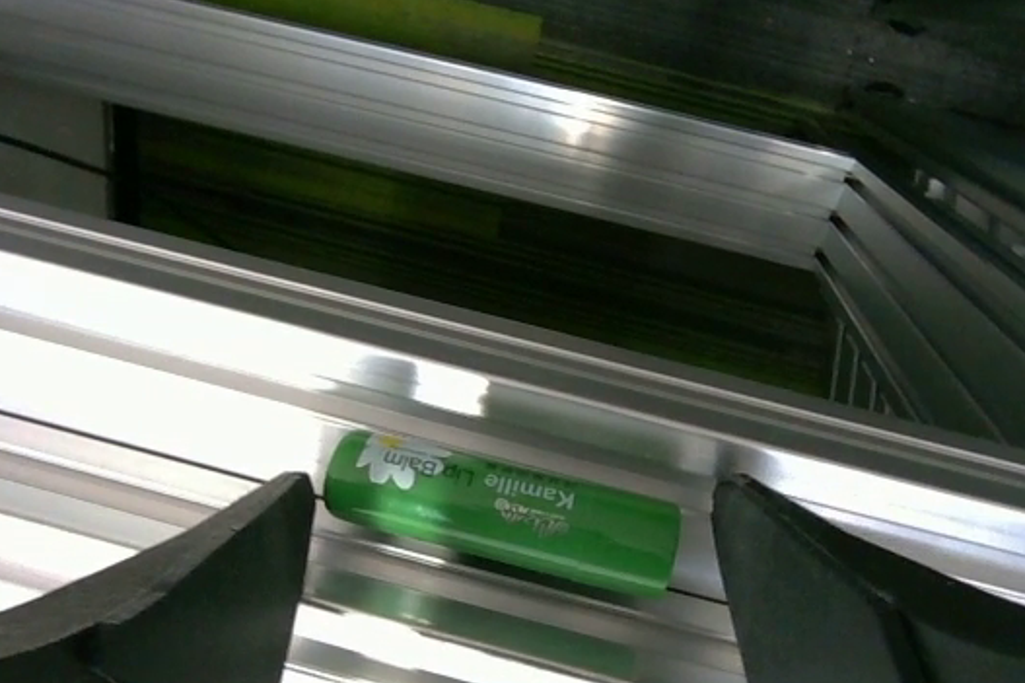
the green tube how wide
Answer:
Approximately 18 mm
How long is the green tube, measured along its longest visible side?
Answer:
Approximately 67 mm
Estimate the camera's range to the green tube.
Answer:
Approximately 141 mm
